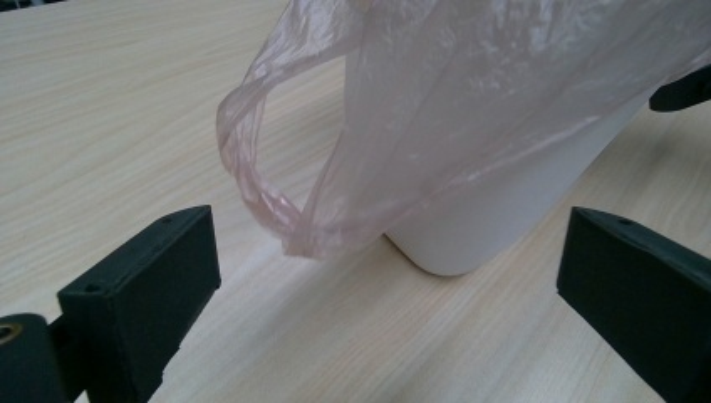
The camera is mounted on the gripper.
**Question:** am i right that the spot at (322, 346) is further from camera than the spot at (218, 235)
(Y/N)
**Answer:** N

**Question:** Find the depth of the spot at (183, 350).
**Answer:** Roughly 159 mm

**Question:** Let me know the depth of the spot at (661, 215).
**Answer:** Roughly 244 mm

